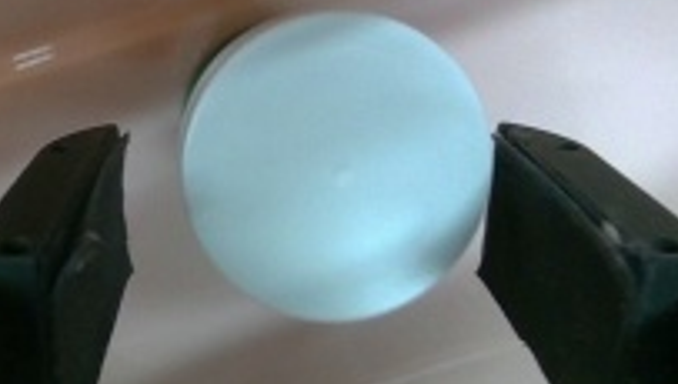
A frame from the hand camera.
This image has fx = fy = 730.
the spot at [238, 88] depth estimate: 8.5 centimeters.
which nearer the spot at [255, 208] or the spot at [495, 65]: The spot at [255, 208].
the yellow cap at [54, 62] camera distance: Not in the image.
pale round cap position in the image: [332, 165]
